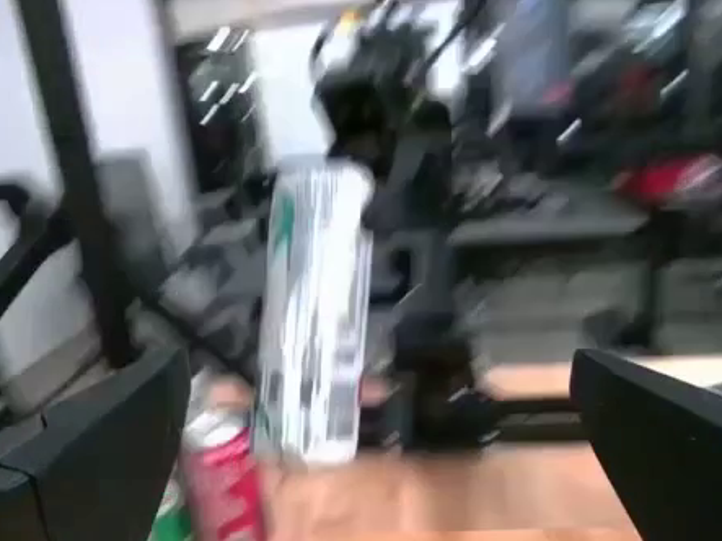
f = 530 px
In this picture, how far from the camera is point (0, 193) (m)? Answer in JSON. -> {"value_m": 0.656}
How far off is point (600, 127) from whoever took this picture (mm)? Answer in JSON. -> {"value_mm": 2975}
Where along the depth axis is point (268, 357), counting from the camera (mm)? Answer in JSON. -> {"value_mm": 264}
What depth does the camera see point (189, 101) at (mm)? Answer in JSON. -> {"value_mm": 3296}
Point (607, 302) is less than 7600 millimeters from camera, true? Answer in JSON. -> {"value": true}
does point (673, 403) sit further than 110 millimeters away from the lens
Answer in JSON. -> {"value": false}
